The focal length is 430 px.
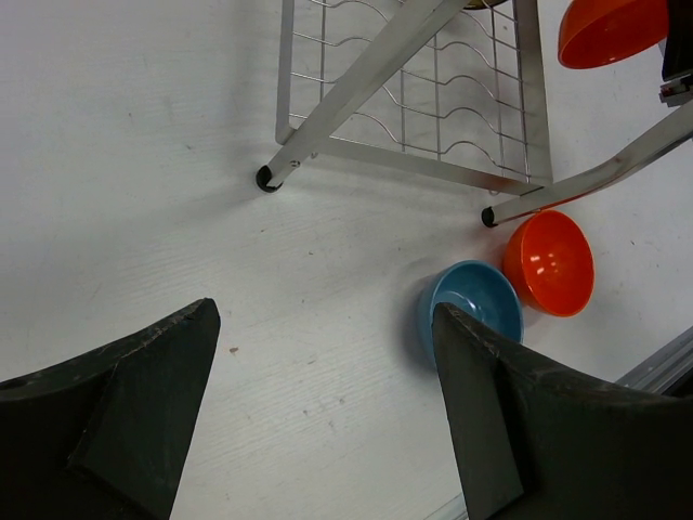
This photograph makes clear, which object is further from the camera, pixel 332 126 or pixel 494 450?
pixel 332 126

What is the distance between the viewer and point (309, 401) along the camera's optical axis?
0.358 meters

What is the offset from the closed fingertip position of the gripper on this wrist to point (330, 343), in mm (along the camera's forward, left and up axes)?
(226, 1, -53)

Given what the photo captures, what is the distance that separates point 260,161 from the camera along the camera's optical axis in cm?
37.3

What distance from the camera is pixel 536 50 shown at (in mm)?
460

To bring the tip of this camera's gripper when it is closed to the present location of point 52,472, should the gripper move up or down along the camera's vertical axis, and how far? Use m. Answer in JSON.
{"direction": "down", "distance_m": 0.016}

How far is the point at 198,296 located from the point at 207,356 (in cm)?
20.2

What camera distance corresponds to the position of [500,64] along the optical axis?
538mm

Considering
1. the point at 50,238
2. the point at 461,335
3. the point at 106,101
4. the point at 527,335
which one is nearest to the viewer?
the point at 461,335

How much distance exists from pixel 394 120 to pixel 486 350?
0.387 m

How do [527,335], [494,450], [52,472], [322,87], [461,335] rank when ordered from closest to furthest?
1. [52,472]
2. [494,450]
3. [461,335]
4. [322,87]
5. [527,335]

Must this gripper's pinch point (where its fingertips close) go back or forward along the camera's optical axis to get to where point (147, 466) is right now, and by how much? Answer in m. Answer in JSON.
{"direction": "back", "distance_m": 0.051}

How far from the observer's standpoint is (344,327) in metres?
0.384

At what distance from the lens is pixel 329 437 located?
36.1cm

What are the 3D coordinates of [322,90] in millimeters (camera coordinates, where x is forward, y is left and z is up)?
(398, 15, 163)

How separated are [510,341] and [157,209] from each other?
297 millimetres

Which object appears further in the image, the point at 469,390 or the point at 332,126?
the point at 332,126

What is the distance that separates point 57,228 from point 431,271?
0.326 metres

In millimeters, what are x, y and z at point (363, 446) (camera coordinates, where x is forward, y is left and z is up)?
(373, -22, -161)

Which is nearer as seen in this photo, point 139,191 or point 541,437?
point 541,437

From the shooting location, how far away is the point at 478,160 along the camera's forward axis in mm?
488

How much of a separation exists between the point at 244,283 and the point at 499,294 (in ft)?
0.833

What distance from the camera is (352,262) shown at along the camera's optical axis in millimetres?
397

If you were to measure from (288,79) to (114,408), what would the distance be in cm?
30.0

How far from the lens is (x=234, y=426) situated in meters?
0.329

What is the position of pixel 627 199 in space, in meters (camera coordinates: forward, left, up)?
(0.612, -0.420, 0.093)

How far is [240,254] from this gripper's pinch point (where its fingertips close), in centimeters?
21.8
